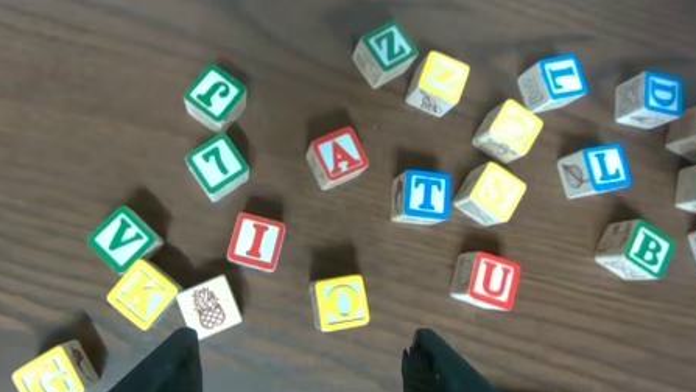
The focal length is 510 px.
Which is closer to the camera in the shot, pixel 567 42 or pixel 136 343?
pixel 136 343

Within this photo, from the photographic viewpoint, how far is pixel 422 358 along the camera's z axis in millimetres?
88

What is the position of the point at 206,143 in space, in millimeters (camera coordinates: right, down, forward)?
(-88, -32, 306)

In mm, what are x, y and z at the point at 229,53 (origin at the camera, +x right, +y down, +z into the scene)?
(-85, -101, 350)

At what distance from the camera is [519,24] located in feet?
1.319

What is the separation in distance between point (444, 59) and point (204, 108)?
6.48 inches

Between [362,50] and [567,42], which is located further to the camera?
[567,42]

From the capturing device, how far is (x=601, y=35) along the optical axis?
415 millimetres

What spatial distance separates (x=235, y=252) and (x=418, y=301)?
129 millimetres

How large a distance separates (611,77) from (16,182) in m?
0.439

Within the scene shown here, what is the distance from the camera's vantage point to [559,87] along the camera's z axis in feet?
1.194

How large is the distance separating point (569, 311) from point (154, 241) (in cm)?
28.3

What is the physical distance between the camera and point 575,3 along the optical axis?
41.6 centimetres

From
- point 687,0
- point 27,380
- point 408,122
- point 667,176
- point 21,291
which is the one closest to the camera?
point 27,380

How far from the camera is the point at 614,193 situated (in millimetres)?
393

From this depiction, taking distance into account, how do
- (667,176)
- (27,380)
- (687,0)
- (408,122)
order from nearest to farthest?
(27,380)
(408,122)
(667,176)
(687,0)

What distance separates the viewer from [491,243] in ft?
1.202

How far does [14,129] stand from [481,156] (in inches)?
12.69

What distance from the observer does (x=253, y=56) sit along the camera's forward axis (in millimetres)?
353

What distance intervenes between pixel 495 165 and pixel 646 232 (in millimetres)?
112

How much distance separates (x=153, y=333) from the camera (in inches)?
12.18

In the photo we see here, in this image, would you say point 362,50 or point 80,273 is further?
point 362,50

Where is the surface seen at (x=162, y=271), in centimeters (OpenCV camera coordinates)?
(-12.0, 4.9, 31.7)
